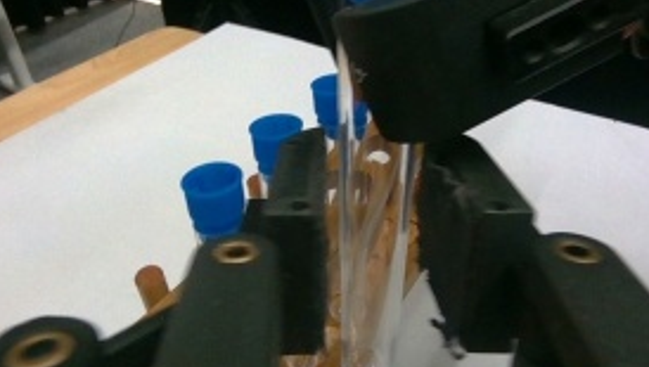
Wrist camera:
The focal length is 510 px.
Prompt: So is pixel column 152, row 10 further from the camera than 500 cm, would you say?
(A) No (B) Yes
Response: A

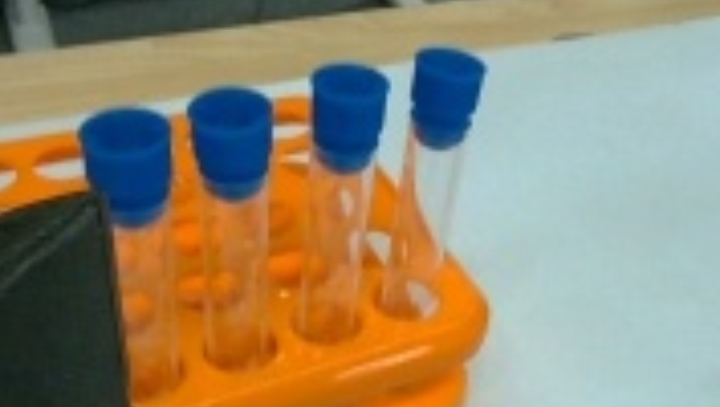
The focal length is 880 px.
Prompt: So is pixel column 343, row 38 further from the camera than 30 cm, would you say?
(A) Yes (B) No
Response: A

